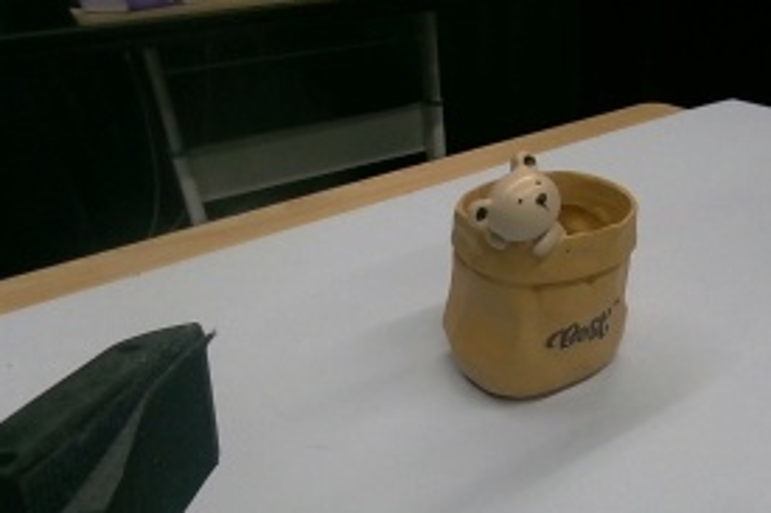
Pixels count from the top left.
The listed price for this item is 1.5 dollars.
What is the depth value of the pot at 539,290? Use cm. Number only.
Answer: 23.9
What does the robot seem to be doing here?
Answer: It may be moving its gripper near a small container on the table, perhaps to pick it up.
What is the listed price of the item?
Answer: The listed price is 1.5 dollars.
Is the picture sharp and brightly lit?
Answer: No, it is a bit soft and dim, with a very dark background.
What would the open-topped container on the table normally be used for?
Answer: It would normally be used to hold small things such as pens or a little plant.
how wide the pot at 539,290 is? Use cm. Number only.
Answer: 7.4
